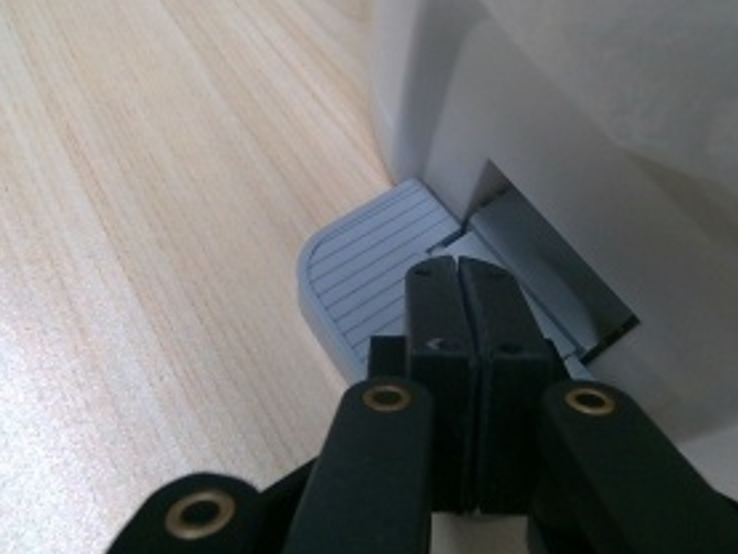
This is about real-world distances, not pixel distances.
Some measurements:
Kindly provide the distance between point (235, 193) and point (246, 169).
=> 0.7 centimeters
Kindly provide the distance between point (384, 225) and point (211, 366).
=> 4.5 centimeters
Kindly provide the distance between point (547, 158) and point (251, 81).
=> 9.0 centimeters
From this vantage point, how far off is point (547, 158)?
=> 9.2 centimeters
